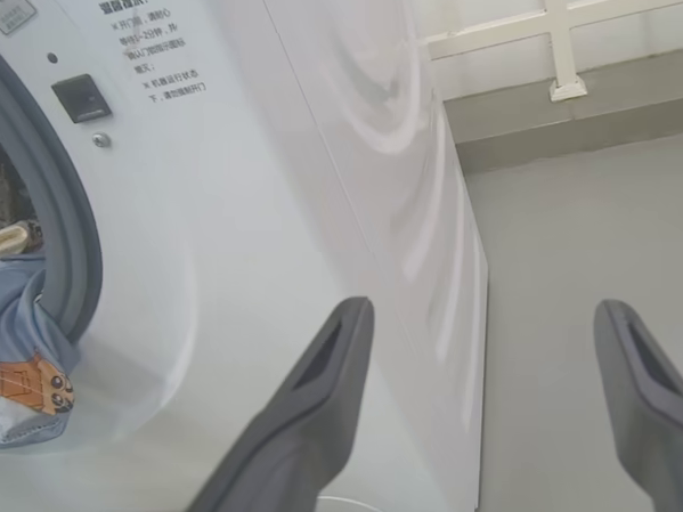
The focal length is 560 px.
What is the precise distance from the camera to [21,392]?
0.404m

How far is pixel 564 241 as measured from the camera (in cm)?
84.8

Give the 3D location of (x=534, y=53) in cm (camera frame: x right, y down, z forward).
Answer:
(41.8, -44.7, 118.1)

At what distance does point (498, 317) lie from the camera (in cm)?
76.8

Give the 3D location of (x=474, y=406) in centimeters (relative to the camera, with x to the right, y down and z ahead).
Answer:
(14.6, 16.7, 59.9)

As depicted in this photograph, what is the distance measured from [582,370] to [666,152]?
54.2 cm

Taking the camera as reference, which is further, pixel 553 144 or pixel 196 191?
pixel 553 144

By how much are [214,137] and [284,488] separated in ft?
0.806

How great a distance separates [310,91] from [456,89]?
1027mm

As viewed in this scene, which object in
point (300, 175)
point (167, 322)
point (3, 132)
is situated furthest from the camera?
point (167, 322)

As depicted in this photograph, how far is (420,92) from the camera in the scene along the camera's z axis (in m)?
0.604

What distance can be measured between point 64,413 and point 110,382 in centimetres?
6.2

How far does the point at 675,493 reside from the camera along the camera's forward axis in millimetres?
64

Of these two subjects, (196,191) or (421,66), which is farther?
(421,66)

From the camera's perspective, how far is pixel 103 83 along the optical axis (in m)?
0.318

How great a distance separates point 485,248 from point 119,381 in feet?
2.017

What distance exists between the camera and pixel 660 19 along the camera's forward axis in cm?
107.6

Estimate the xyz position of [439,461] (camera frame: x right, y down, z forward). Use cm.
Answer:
(7.9, 16.9, 44.8)

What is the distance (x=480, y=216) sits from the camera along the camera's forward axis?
3.314ft

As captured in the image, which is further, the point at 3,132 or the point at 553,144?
the point at 553,144

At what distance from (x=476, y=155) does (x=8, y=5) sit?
93.4cm

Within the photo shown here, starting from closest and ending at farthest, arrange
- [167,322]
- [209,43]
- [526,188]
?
[209,43] < [167,322] < [526,188]

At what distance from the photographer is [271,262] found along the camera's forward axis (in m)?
0.334
